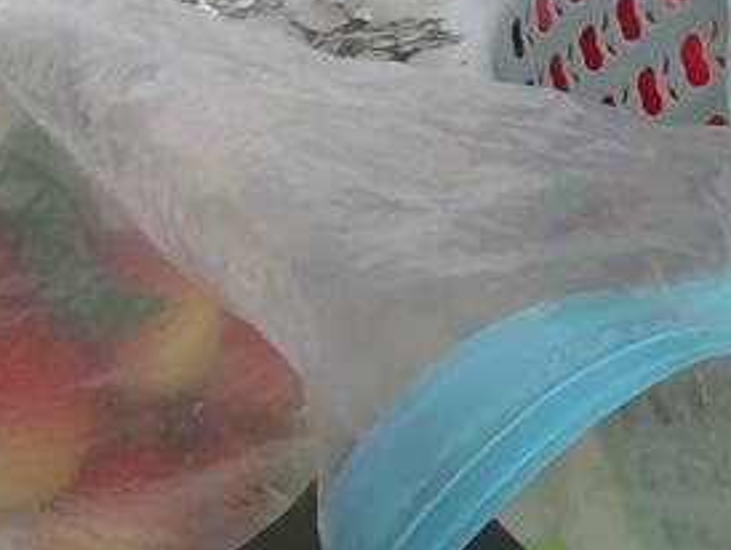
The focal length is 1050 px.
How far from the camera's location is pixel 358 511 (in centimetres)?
10.2

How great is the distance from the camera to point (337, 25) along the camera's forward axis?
0.370 meters

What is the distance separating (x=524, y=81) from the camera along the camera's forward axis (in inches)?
14.00

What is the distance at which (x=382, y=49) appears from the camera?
1.227 ft

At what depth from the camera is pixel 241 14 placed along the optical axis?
36.0cm

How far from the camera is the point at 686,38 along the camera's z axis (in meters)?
0.264
